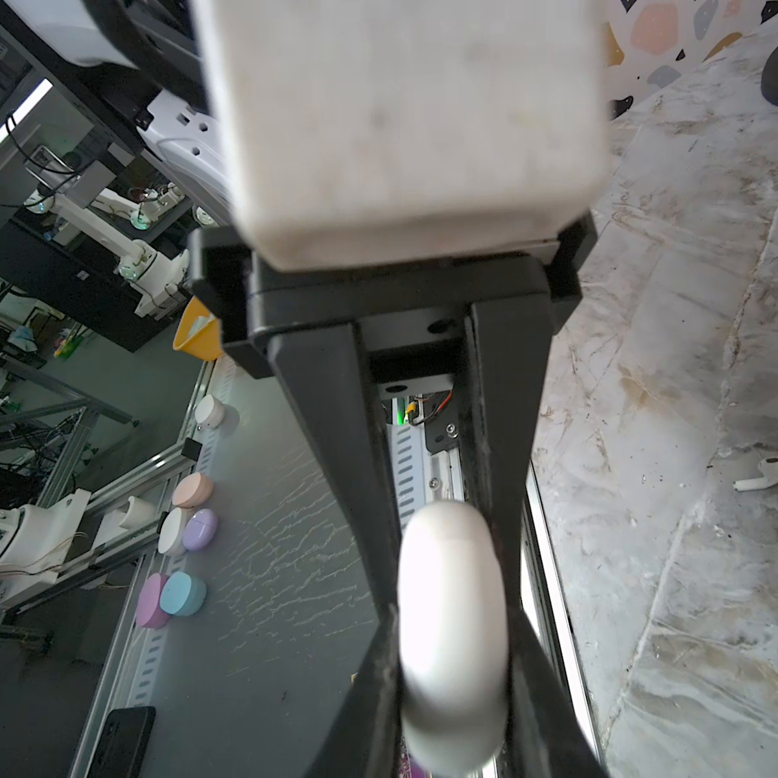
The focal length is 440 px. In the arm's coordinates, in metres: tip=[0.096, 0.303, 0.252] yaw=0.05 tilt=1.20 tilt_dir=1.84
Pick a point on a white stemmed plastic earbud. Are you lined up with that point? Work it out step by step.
White stemmed plastic earbud: at (772, 465)
Going straight down, the gripper lands at: (651, 709)
Error right in the image ≈ 0.109 m
Error up in the image ≈ 0.114 m
Image right, in the arm's axes = (cos(yaw), sin(yaw)) = (cos(0.05), sin(0.05)) = (0.999, 0.050)
Image up, in the arm's axes = (-sin(yaw), cos(yaw)) = (-0.050, 0.999)
Move = error right × image right + error up × image up = 0.109 × (0.999, 0.050) + 0.114 × (-0.050, 0.999) = (0.103, 0.119) m
Goal = tip + move = (0.096, 0.303) + (0.103, 0.119) = (0.199, 0.422) m
Length of the move = √(0.103² + 0.119²) = 0.157 m
Lined up (within 0.02 m)? 0.157 ≥ 0.02, so no
